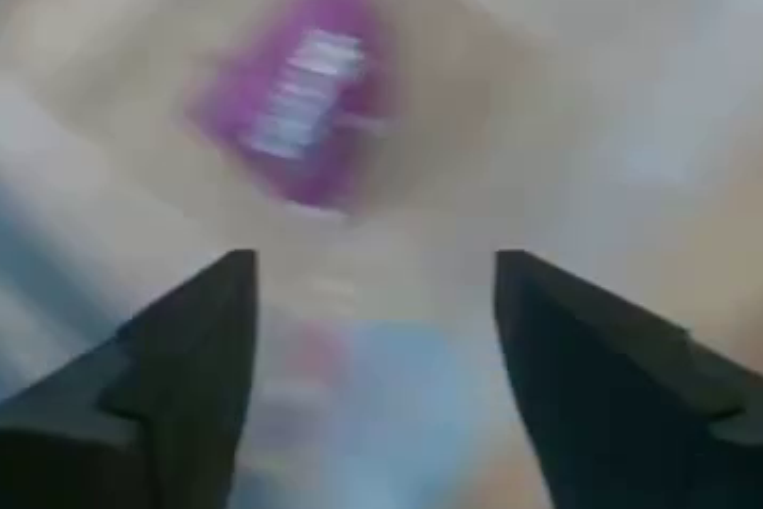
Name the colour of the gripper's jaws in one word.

Black

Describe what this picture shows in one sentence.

A blurry view between two dark gripper jaws shows a purple object with a whitish marking above a pale surface, with blurred blue and pinkish patches lower down.

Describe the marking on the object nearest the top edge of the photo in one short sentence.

It has a pale, whitish streaked band across it, too blurred to read.

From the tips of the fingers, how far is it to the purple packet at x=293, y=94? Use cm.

17.3 centimetres

